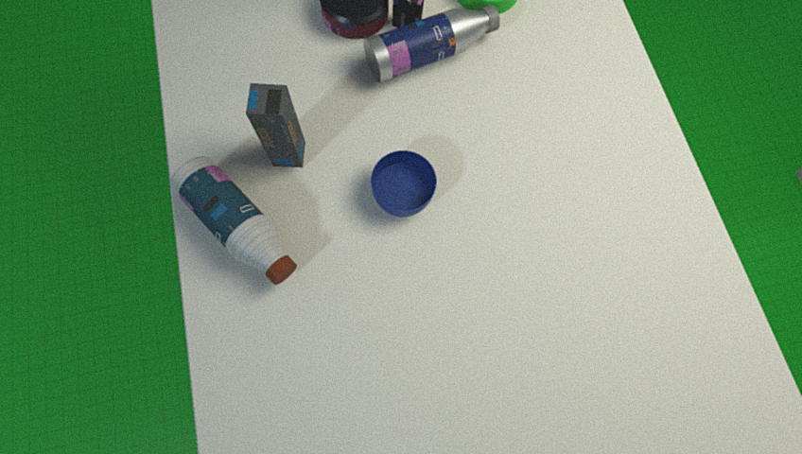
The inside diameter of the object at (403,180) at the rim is 3 inches.
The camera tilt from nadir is 17 degrees.
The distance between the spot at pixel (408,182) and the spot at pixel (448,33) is 7 inches.
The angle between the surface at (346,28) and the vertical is 0 degrees.
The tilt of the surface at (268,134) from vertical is 0 degrees.
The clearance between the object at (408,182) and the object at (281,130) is 3 inches.
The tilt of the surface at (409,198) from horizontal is 0 degrees.
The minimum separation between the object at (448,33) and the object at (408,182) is 4 inches.
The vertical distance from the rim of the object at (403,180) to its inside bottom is 1 inch.
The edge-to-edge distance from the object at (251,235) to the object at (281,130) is 2 inches.
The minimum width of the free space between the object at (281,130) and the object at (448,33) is 4 inches.
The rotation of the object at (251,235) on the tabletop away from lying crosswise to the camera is 45 degrees.
